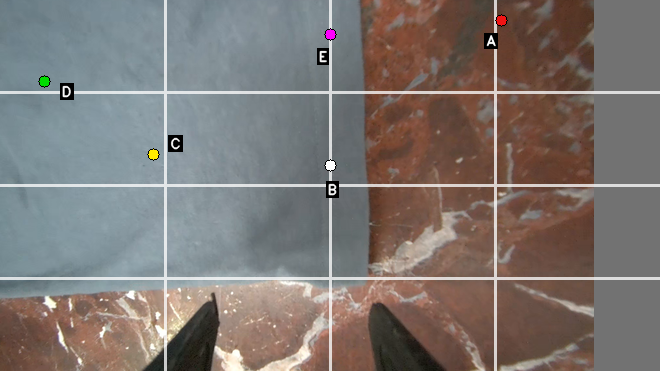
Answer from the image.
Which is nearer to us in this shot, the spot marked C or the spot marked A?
The spot marked A
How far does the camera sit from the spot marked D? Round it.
Approx. 11 centimetres
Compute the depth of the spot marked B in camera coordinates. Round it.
Approx. 10 centimetres
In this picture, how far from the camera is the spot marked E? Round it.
Approx. 9 centimetres
